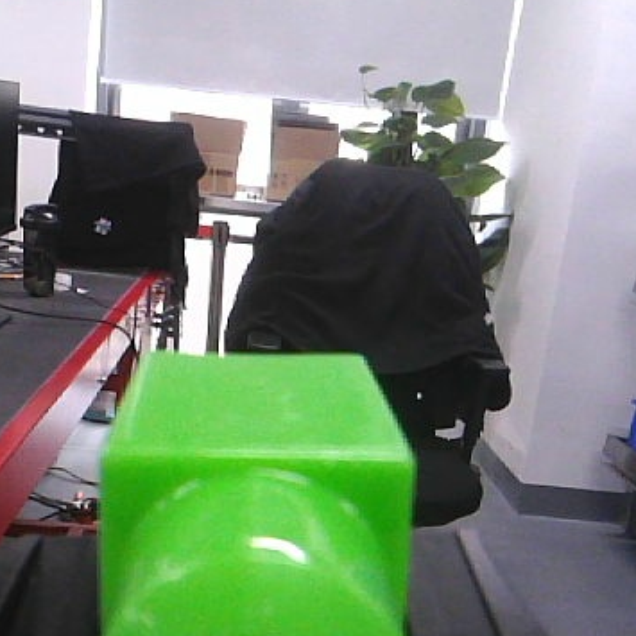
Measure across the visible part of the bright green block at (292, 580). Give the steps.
Actual span ≈ 3.0 cm
Edges: (101, 580), (407, 580)
Span in pixels = 407 − 101 = 306 px
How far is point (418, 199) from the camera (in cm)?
222.4
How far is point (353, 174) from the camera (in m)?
2.258
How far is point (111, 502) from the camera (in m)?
0.087
